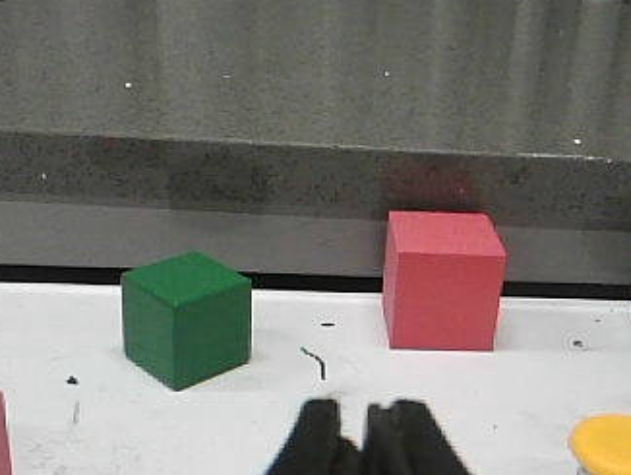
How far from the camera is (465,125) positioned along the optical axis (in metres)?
0.608

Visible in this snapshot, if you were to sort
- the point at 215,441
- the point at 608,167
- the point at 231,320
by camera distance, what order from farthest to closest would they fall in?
the point at 608,167 > the point at 231,320 > the point at 215,441

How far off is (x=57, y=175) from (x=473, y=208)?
24.6cm

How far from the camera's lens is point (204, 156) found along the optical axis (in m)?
0.558

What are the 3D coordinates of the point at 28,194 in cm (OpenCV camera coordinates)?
(-16.8, -2.5, 57.0)

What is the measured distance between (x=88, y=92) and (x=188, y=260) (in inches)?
7.30

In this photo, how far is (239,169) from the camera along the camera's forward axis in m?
0.561

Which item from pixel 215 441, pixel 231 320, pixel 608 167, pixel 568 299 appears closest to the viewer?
pixel 215 441

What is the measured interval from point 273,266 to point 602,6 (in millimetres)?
657

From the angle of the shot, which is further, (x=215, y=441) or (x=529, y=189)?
(x=529, y=189)

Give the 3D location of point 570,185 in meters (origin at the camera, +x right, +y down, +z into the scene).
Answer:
(0.153, -0.031, 0.563)

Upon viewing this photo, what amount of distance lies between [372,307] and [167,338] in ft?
0.486

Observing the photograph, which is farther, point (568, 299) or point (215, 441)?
point (568, 299)

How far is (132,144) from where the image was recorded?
55.5cm

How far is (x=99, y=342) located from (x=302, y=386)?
0.116 meters

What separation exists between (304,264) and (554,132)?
180 mm

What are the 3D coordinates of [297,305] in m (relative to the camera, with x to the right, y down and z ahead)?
(-0.011, 0.041, 0.571)

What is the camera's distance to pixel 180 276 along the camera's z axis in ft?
1.603

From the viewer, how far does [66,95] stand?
62.1 cm

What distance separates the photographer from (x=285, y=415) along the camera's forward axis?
46.4cm

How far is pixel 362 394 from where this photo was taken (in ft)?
1.582

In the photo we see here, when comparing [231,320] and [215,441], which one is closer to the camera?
[215,441]

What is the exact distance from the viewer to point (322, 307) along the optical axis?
569mm
